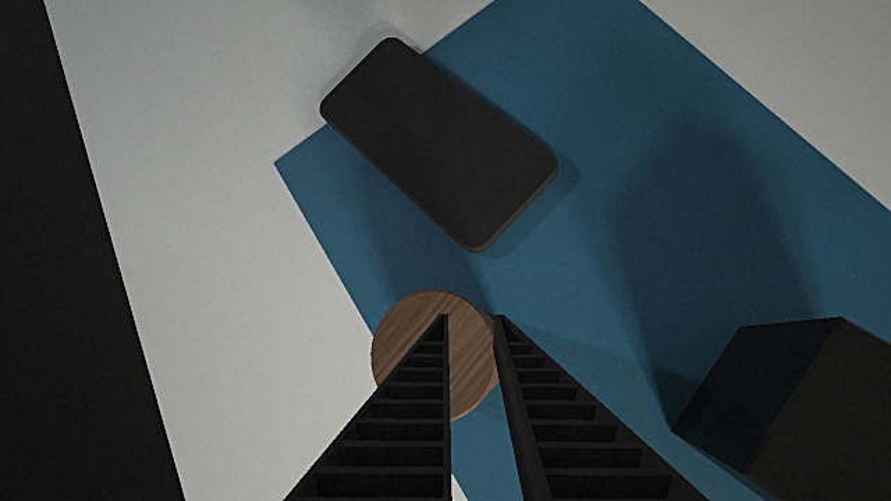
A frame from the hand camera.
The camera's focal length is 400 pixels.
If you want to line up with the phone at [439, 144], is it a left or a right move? Left.
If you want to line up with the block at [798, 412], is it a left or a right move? Right.
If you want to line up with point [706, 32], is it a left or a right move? Right.
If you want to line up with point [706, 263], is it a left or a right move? Right.
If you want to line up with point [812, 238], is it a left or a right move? Right.
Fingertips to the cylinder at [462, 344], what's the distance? 1.7 cm.
